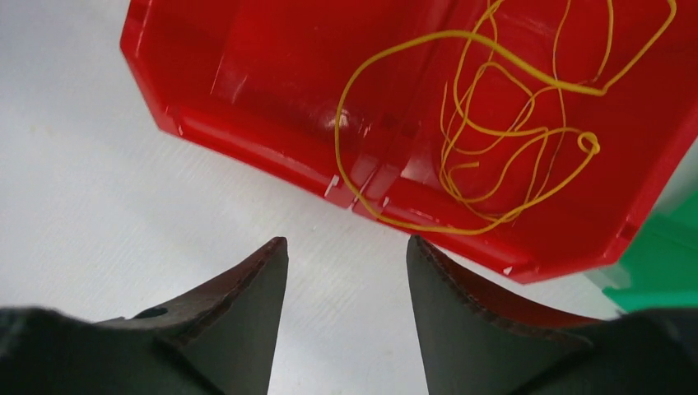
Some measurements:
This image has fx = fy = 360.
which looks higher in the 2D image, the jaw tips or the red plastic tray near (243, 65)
the red plastic tray near (243, 65)
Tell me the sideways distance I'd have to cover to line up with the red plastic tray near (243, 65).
left 2.5 inches
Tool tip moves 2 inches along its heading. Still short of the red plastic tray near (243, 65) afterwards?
yep
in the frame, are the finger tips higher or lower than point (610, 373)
higher
